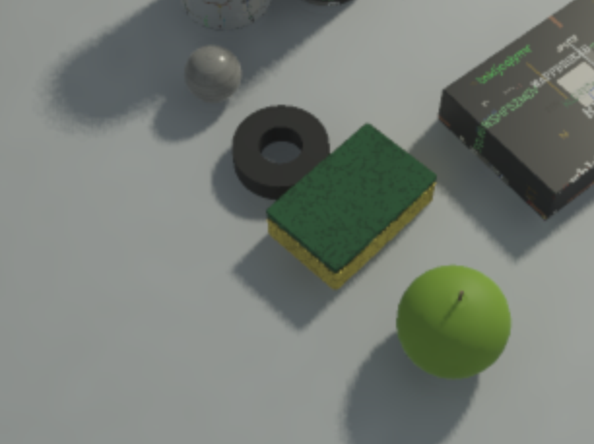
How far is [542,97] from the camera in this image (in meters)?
0.715

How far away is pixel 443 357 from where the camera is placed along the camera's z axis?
0.605 m

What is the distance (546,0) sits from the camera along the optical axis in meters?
0.809

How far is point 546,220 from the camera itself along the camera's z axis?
0.706 meters

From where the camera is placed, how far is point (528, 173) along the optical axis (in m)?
0.688

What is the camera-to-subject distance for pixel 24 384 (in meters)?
0.655

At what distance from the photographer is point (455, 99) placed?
2.350ft

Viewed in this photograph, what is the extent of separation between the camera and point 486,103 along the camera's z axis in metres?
0.714
